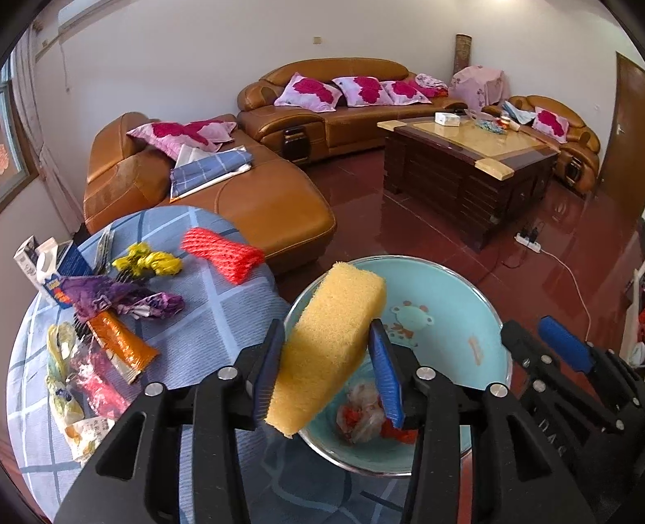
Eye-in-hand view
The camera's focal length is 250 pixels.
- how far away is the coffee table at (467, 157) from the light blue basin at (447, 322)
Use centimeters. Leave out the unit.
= 93
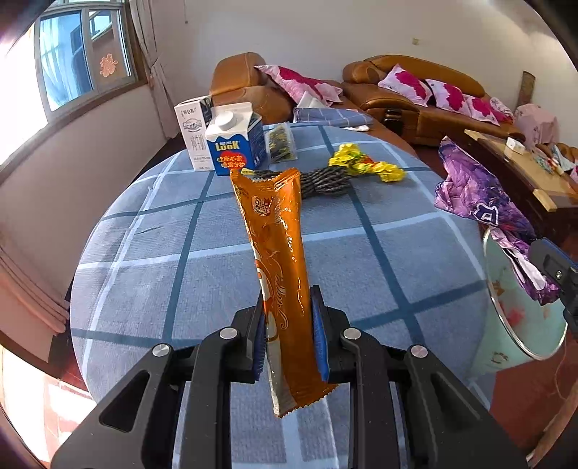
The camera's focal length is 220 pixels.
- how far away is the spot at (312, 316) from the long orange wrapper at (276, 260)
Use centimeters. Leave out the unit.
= 3
